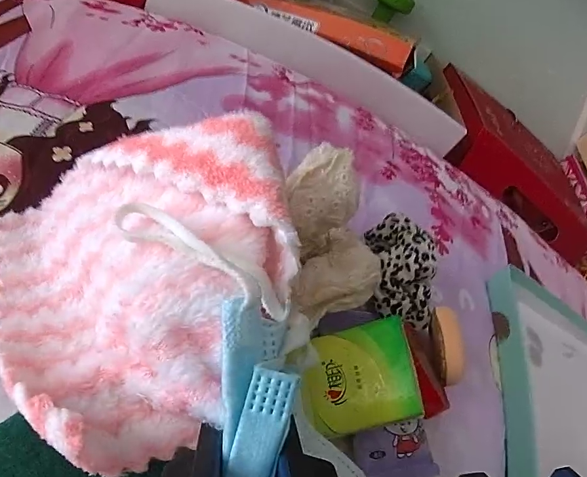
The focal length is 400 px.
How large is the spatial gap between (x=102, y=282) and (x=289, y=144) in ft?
0.754

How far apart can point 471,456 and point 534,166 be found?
0.502 meters

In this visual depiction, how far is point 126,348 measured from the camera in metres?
0.105

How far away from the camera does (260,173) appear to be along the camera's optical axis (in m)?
0.116

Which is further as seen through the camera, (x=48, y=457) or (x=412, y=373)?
(x=412, y=373)

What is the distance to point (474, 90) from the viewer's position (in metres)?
0.625

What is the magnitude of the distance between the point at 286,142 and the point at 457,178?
0.787ft

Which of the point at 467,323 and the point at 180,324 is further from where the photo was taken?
the point at 467,323

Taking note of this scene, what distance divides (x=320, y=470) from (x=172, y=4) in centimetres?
47.9

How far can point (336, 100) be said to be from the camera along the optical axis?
418 millimetres

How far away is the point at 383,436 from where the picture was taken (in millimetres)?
178

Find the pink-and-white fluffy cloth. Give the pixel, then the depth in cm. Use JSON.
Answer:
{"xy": [127, 280], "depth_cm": 11.1}

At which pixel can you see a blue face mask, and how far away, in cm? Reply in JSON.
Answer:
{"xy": [245, 451], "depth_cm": 9.0}

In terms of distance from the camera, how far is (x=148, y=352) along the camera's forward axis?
0.336 feet

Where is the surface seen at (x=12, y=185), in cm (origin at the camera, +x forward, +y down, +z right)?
(18.5, -3.8, -15.4)

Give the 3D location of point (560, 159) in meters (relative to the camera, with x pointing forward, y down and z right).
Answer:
(0.773, -0.214, 0.613)

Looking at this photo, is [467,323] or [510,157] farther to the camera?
[510,157]

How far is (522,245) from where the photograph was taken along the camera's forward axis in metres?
0.450

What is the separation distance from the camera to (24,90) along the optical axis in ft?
0.754
